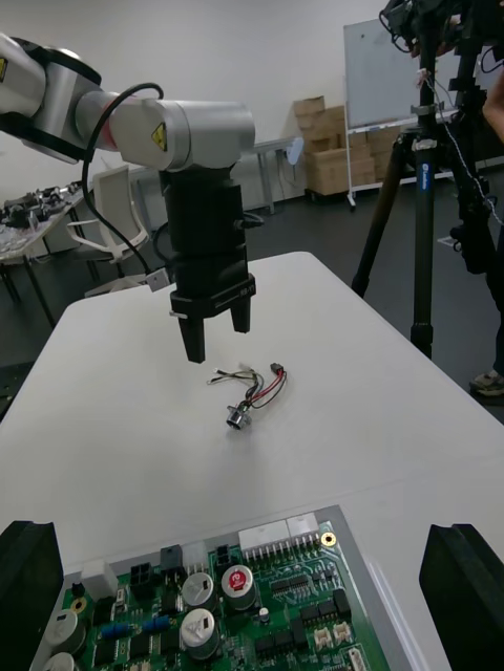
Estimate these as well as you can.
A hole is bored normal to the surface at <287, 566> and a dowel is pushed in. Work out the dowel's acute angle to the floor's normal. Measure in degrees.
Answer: 7
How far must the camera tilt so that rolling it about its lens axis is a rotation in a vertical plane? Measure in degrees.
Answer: 27
